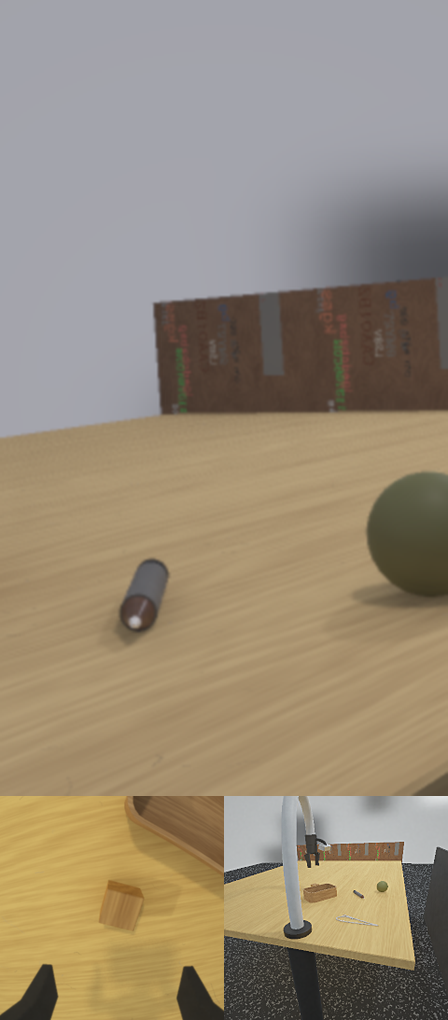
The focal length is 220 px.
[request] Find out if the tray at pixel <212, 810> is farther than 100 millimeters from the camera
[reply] yes
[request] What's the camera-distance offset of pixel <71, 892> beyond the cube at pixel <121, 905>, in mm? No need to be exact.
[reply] 31 millimeters
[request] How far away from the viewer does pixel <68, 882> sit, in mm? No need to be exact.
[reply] 218 millimeters
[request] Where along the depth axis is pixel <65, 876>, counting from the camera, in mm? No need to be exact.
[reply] 216 millimeters
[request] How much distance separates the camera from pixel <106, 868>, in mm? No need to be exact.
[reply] 212 millimeters
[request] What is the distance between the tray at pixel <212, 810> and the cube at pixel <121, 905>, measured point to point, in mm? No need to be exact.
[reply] 132 millimeters
